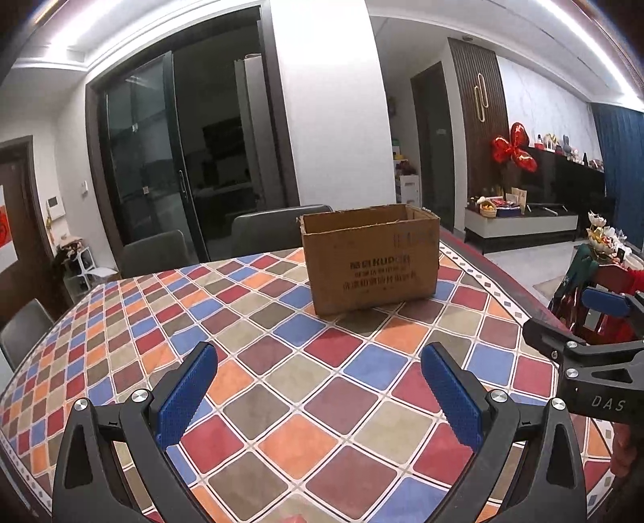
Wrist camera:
> Using depth, how far is the white pillar at pixel (326, 121) from point (161, 151)? Round it.
113 centimeters
> For the white pillar at pixel (326, 121) and the chequered cloth at pixel (282, 362), how much farther from the camera is the first? Round it.
87 centimeters
> Could you estimate how much farther point (161, 151) is from the camera than the open brown cardboard box at pixel (370, 262)? Round it.
91 centimeters
> camera to point (248, 109) distance pls
Round it.
135 centimeters
> distance from the open brown cardboard box at pixel (370, 262) to the chequered cloth at pixel (282, 362)? Round it.
21 centimeters
